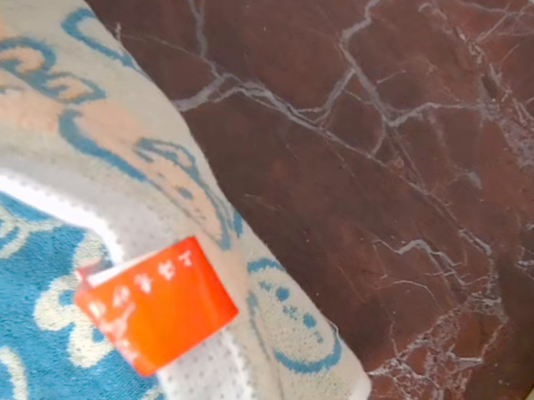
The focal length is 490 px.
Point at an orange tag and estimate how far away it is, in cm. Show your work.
Position in the image: (157, 304)
Endpoints: (102, 333), (212, 269)
Apparent size = √((212 − 102)² + (333 − 269)²) = 127 px
Actual size ≈ 2.2 cm
Depth = focal length × actual size ÷ apparent size = 490 × 2.2 ÷ 127 = 8.5 cm
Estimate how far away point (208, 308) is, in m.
0.082
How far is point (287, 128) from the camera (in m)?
0.234
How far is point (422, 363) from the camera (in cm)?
23.2
